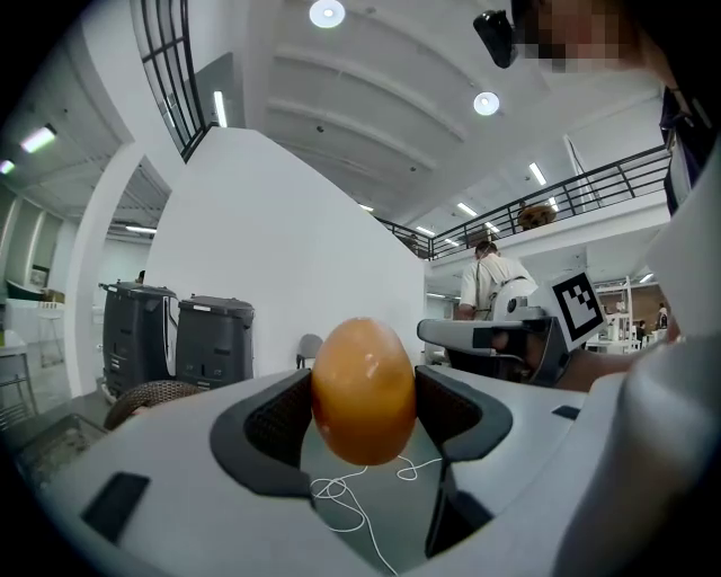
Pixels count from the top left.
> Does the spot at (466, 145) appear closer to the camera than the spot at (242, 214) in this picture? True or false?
False.
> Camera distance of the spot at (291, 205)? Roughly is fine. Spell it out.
One hundred ninety-four centimetres.
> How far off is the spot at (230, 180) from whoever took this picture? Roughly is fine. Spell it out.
One hundred sixty-two centimetres.
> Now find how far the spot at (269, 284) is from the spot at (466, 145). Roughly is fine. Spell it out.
Six hundred twenty-eight centimetres.
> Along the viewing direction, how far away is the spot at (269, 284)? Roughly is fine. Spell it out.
One hundred seventy-seven centimetres.
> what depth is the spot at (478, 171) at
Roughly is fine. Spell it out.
Three hundred eighty-nine centimetres.
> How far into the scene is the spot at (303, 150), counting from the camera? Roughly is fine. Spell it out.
Four hundred forty-three centimetres.
